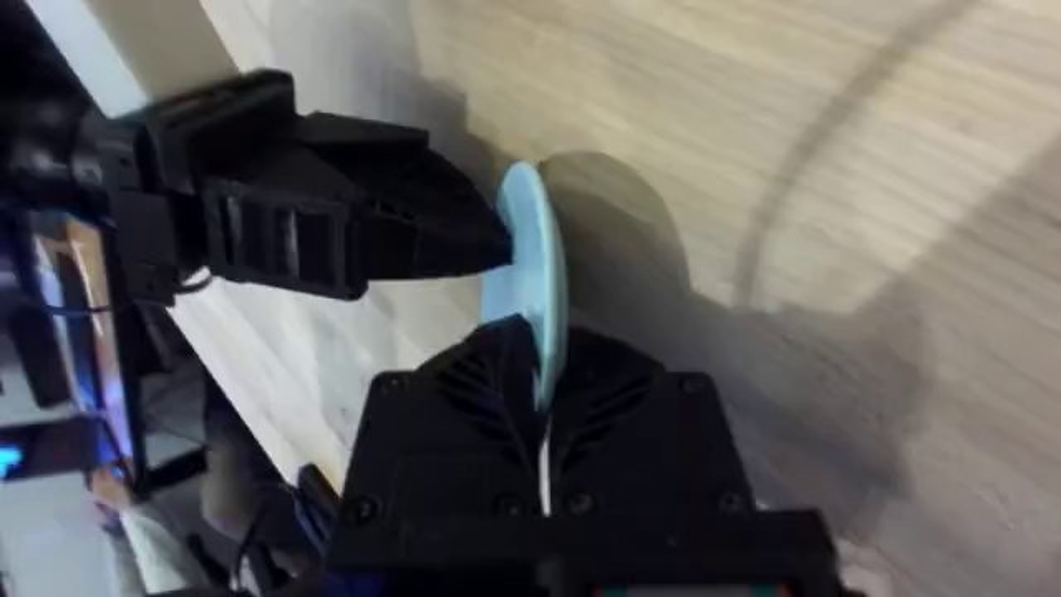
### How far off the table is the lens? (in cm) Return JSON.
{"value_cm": 17.3}

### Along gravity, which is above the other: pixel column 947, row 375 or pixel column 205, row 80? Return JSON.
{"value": "pixel column 205, row 80"}

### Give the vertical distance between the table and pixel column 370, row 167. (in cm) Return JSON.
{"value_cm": 4.3}

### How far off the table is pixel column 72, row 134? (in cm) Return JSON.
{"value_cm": 12.5}

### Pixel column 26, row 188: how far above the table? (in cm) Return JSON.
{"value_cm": 14.0}

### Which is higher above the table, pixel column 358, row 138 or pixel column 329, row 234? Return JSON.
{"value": "pixel column 329, row 234"}

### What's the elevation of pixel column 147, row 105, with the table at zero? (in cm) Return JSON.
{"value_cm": 10.9}

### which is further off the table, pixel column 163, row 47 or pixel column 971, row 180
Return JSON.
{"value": "pixel column 163, row 47"}

